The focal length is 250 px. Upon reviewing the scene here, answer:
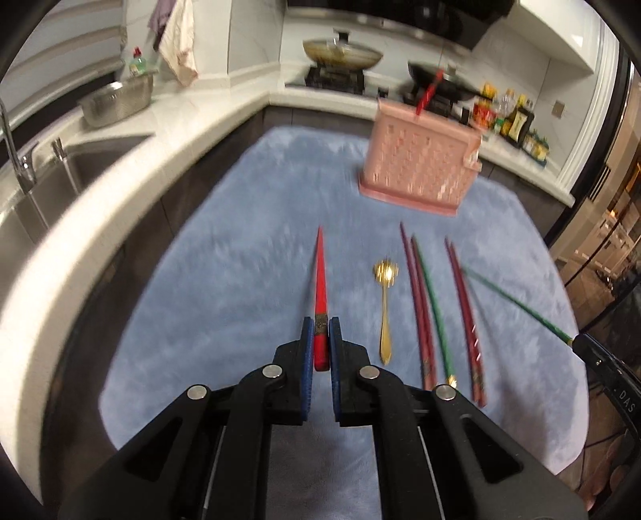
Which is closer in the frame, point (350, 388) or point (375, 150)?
point (350, 388)

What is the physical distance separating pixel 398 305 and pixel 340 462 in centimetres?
17.5

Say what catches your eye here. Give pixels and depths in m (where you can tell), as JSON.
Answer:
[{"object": "pink basket", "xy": [420, 164], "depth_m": 0.324}, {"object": "red chopstick", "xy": [320, 288]}, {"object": "blue mat", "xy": [224, 256], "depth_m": 0.273}, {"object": "gold spoon", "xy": [385, 304], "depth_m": 0.260}]

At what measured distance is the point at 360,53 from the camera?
628mm

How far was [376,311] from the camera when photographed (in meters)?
0.254

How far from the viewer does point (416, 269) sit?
0.298 metres

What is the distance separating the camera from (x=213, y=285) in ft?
0.811

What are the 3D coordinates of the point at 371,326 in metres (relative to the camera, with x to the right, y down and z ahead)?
(0.051, 0.068, 0.241)

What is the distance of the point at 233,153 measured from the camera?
0.525 m

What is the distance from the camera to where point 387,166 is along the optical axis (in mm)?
340

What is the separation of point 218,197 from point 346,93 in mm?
616

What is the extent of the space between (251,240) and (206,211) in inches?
3.61

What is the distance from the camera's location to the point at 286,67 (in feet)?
3.158

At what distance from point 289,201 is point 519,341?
0.388 meters

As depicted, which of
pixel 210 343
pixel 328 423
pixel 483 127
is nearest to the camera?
pixel 328 423

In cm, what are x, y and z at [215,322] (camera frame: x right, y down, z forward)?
(-10.4, 6.2, 22.2)

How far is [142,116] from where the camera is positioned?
437 mm

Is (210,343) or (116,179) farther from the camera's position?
(116,179)
